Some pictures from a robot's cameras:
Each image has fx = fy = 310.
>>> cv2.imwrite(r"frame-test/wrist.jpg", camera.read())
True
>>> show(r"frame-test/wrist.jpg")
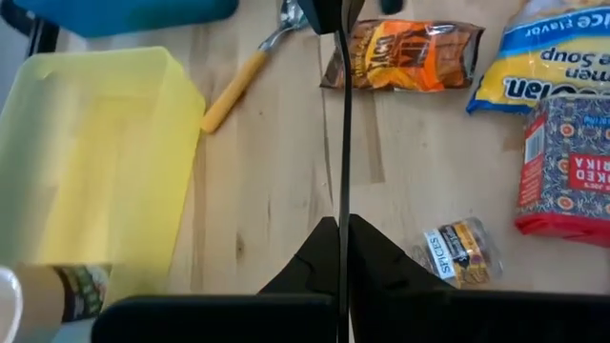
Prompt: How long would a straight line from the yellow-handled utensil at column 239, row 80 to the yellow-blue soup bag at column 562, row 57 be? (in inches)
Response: 10.0

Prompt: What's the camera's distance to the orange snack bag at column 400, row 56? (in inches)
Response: 10.0

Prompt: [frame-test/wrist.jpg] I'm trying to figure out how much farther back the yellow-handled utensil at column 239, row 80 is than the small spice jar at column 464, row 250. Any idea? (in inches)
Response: 4.7

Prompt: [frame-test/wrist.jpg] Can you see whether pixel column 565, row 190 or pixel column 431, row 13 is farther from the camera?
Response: pixel column 431, row 13

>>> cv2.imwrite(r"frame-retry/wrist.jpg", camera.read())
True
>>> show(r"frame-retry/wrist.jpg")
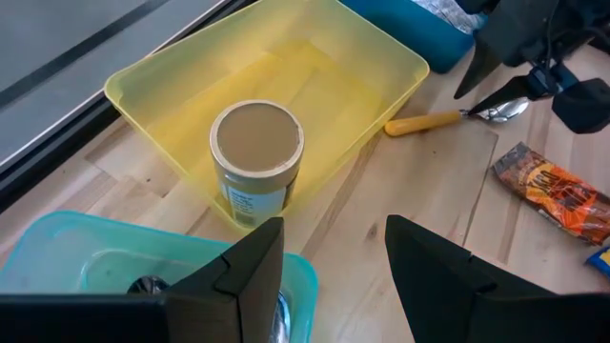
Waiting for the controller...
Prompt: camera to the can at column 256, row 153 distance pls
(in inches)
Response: 7.4

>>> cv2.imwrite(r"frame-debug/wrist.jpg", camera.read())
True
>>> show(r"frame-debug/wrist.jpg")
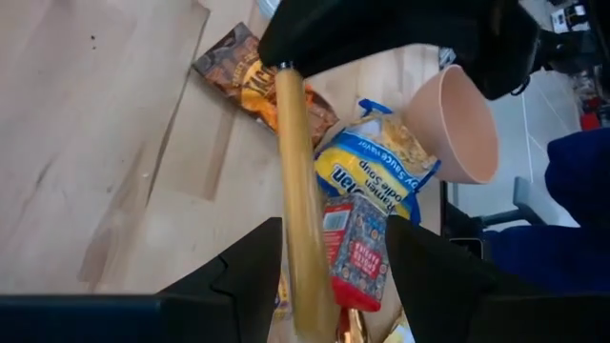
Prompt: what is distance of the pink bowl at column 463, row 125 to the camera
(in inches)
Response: 16.8

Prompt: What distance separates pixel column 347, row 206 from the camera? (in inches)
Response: 10.4

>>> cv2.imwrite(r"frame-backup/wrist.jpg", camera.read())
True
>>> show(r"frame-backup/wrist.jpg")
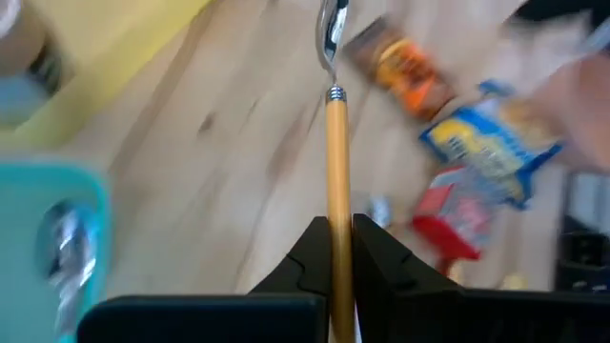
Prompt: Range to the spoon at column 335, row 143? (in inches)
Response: 4.3

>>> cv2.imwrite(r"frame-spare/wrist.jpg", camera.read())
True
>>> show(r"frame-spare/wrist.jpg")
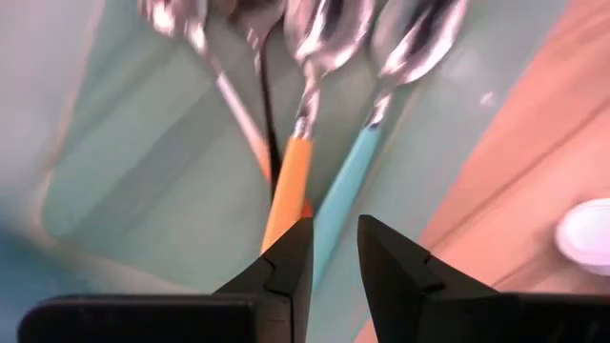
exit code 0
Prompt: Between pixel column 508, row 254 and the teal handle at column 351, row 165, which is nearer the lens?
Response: teal handle at column 351, row 165

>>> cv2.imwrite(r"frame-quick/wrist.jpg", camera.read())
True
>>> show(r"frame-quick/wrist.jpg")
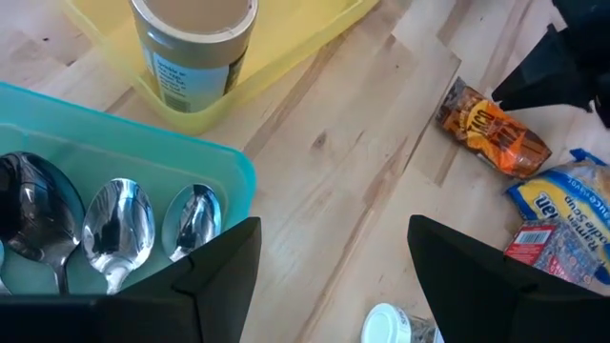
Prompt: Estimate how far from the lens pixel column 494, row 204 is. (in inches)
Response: 13.0

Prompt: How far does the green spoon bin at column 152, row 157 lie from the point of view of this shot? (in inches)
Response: 8.5

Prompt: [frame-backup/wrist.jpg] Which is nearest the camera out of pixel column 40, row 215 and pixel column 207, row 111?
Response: pixel column 40, row 215

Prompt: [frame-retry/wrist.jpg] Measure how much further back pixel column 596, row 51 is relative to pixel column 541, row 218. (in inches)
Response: 6.1

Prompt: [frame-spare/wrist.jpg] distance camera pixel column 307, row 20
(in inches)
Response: 5.8

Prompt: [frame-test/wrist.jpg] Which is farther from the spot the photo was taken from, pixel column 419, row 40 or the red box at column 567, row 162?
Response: pixel column 419, row 40

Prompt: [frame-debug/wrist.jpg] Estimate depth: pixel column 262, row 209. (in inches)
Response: 10.0

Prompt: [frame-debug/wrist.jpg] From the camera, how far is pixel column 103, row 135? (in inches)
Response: 7.6

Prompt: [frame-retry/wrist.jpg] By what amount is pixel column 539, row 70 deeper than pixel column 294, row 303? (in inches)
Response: 1.5

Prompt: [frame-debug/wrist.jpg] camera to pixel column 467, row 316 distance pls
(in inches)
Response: 2.4

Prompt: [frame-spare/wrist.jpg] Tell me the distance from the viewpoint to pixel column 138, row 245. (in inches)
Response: 7.5

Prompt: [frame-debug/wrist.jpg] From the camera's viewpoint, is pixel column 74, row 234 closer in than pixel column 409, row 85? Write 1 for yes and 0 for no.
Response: 1

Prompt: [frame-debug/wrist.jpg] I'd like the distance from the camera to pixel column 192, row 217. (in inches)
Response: 8.6

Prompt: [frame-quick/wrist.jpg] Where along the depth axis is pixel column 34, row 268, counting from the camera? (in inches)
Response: 7.4

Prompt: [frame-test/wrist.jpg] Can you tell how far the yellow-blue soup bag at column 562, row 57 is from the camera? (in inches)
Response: 7.7

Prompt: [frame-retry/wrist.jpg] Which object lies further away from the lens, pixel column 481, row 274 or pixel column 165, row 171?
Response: pixel column 165, row 171

